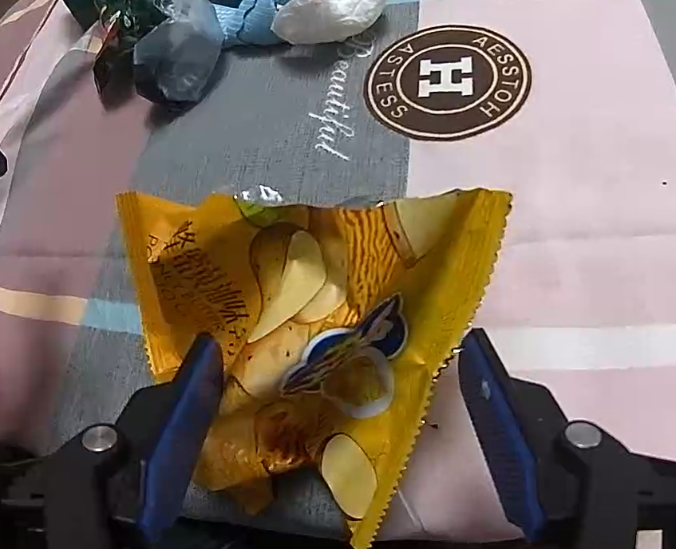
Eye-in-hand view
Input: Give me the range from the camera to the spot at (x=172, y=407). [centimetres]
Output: 9.0 centimetres
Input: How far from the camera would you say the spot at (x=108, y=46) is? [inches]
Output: 10.7 inches
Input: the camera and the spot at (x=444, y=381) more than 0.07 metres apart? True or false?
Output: true
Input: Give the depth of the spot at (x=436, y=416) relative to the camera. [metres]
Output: 0.162 metres
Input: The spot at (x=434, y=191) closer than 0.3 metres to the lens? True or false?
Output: true
